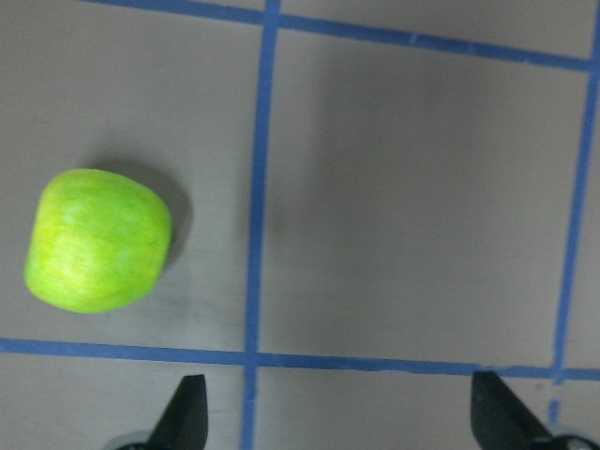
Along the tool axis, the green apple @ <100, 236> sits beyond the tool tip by 7.2 centimetres.
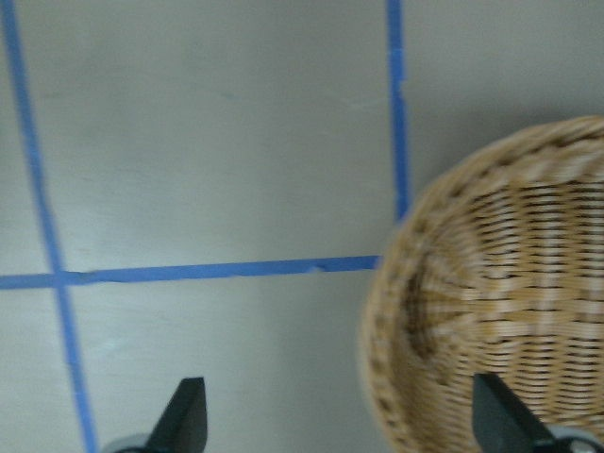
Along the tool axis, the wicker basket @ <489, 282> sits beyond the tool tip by 13.0 centimetres.
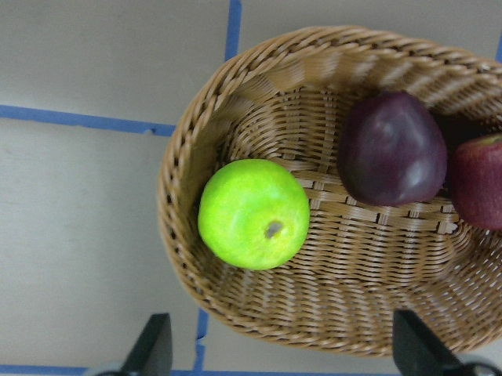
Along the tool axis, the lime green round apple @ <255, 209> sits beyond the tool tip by 9.2 centimetres.
